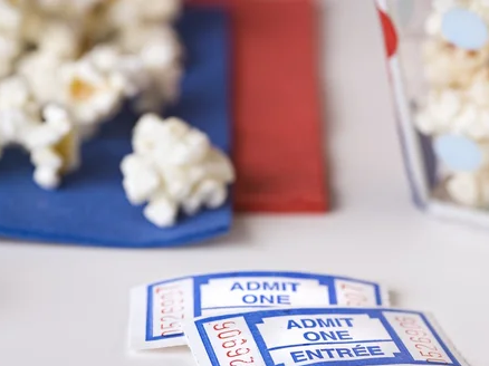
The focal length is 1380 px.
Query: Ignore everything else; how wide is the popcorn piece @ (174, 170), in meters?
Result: 0.025 m
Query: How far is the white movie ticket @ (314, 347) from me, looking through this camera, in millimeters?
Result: 281 mm
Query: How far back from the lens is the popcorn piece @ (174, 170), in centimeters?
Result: 32.0 cm
